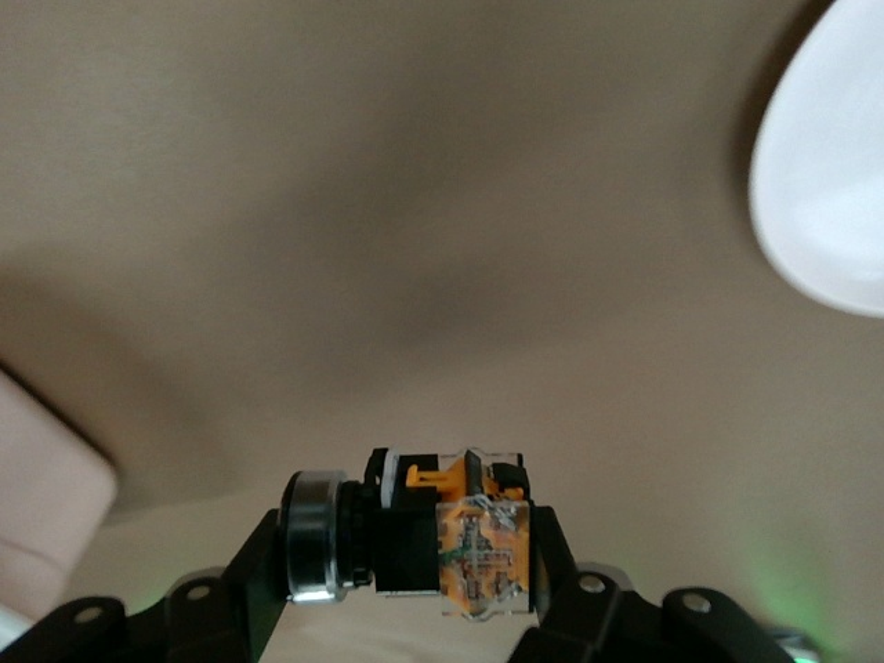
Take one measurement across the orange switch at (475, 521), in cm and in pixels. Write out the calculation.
Actual size ≈ 4.1 cm
Edge pixels: (456, 460), (505, 611)
Size in the image = √((505 - 456)² + (611 - 460)²) = 159 px
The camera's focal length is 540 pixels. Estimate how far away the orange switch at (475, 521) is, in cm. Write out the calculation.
Depth = focal length × actual size / size in the image = 540 × 4.1 / 159 = 13.9 cm
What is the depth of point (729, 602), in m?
0.10
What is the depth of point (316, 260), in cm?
31.1
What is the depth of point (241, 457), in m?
0.45
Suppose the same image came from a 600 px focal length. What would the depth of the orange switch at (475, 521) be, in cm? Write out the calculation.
Depth = focal length × actual size / size in the image = 600 × 4.1 / 159 = 15.5 cm
